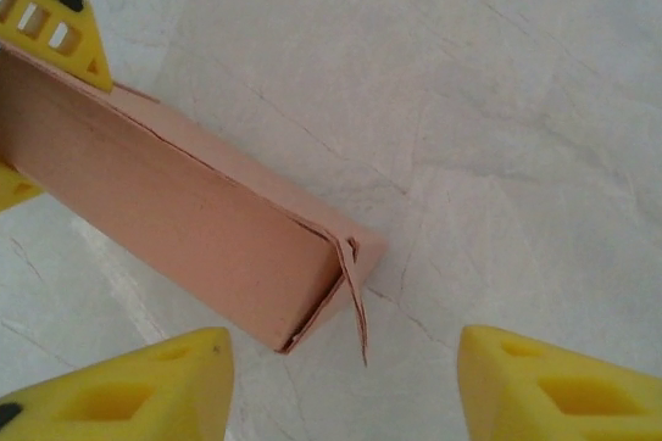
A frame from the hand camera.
### What is the Euclidean distance from the gripper fingertips to the paper box at (185, 208)? [cm] Return JSON.
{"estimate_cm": 7.8}

